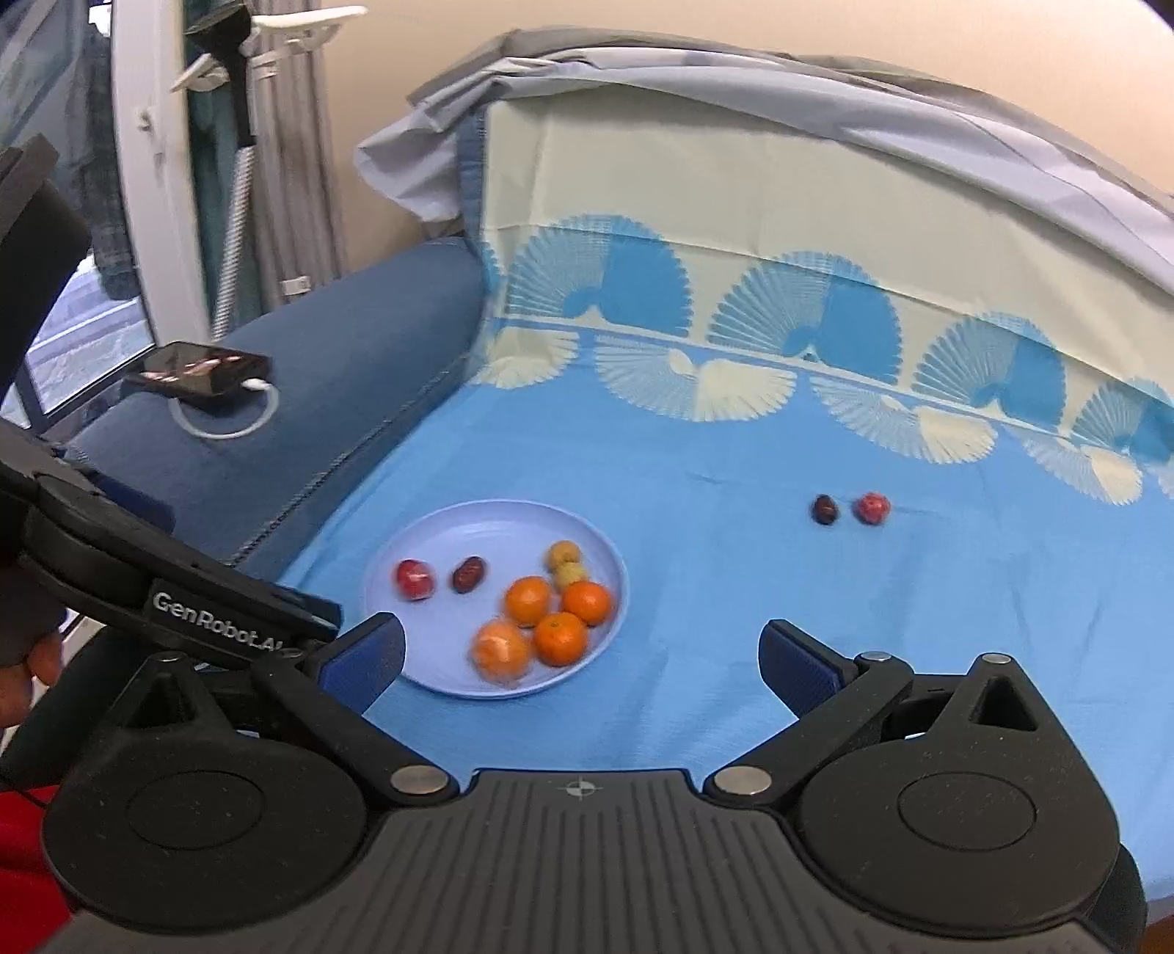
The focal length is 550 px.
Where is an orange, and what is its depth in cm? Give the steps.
Location: (560, 637)
Opposite edges: (533, 639), (588, 639)
Span in pixels = 588 − 533 = 55 px
True span ≈ 3.7 cm
Depth = focal length × true span ÷ span in pixels = 550 × 3.7 ÷ 55 = 37.0 cm
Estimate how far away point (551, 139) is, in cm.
66.9
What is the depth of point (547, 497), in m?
0.531
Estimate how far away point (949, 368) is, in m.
0.641
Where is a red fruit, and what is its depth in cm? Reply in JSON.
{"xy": [413, 577], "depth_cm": 40.2}
